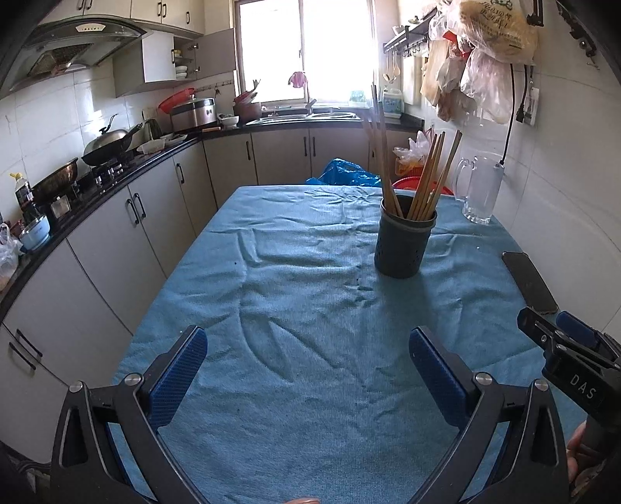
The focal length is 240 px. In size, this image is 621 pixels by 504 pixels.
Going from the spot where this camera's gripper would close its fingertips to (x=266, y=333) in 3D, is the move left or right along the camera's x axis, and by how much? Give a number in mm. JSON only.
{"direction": "left", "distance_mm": 51}

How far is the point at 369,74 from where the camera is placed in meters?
1.46

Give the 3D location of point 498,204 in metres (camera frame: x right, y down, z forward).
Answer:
(0.642, -0.185, 0.606)

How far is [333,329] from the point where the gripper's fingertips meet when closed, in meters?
0.16

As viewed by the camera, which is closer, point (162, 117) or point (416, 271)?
point (416, 271)

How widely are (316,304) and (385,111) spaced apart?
1.77 m

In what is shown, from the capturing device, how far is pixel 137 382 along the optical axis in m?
0.06

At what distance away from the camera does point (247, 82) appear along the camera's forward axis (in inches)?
62.65

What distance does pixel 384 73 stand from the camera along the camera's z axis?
133.9 centimetres

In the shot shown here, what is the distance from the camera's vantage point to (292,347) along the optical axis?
0.26 m

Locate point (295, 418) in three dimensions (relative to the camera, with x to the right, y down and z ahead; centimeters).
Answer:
(-1.3, 15.5, 19.5)

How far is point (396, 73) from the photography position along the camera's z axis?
4.123ft

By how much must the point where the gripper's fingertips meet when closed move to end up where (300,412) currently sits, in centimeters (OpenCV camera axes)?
(-0.7, 11.7, 6.9)

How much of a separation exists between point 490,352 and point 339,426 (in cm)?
21.4

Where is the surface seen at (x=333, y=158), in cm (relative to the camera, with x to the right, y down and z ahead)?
(15.5, -62.9, 140.1)

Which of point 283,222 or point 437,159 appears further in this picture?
point 283,222

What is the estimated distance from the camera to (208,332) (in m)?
0.28

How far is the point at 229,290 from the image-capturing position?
33.2 cm

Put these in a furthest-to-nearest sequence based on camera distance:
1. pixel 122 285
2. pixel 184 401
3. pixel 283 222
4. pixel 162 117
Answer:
pixel 162 117
pixel 122 285
pixel 283 222
pixel 184 401

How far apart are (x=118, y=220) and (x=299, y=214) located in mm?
818

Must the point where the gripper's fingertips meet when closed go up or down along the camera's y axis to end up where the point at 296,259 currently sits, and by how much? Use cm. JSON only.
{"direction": "up", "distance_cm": 3.3}

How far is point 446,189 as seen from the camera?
34.34 inches

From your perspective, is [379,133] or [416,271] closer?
[379,133]

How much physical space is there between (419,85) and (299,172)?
3.301ft

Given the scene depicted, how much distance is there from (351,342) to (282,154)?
4.570ft

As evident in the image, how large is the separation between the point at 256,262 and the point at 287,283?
0.07 metres

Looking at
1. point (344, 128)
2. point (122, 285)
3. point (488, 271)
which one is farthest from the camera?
point (344, 128)
